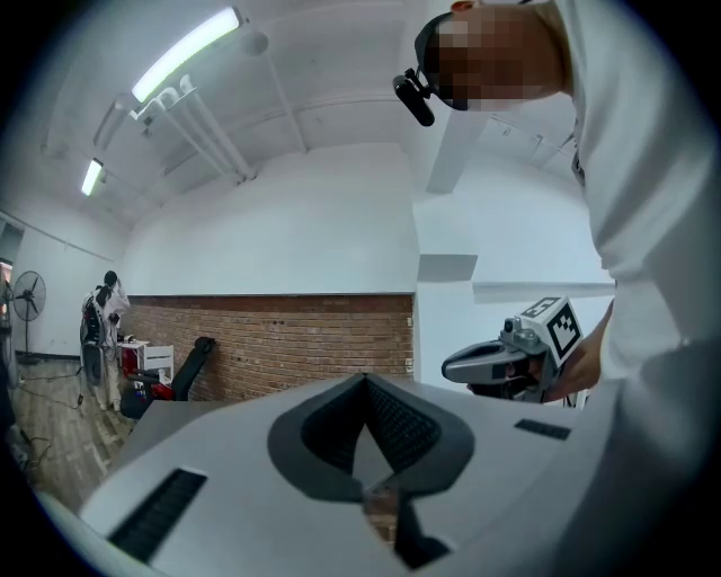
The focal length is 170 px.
[INFO] nearest to cam (point (313, 256)|point (471, 376)): point (471, 376)
[INFO] the brick wall near (282, 345) depth from viewpoint (m): 1.31
[INFO] depth reading for point (331, 134) (m): 1.47
[INFO] point (368, 220) depth estimate (m): 1.33
[INFO] point (461, 363)/point (354, 133) closer to camera: point (461, 363)
[INFO] camera-to-point (288, 247) distance (m): 1.34
